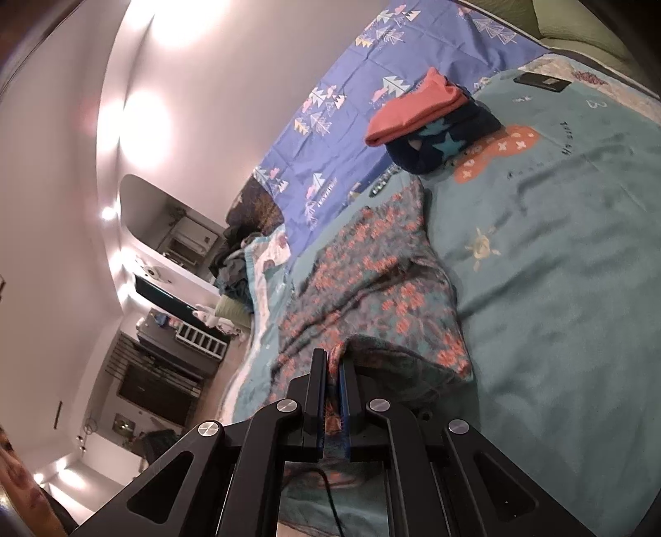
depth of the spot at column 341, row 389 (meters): 0.089
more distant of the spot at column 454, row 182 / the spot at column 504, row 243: spot at column 454, row 182
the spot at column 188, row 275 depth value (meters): 2.849
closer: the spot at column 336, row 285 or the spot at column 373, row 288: spot at column 373, row 288
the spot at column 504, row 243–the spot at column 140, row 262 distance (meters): 3.810
